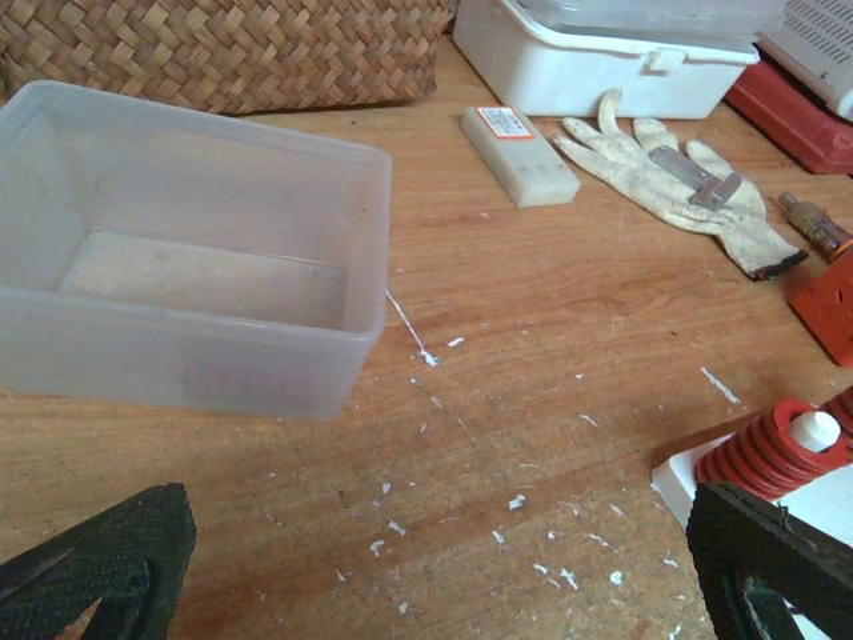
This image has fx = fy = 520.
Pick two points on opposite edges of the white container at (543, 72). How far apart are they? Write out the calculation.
Actual size ≈ 26.5 cm
Edge pixels: (459, 46), (724, 94)
Apparent size = √((724 - 459)² + (94 - 46)²) = 269 px
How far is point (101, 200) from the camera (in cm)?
24.4
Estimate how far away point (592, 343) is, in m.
0.293
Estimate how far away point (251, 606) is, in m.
0.173
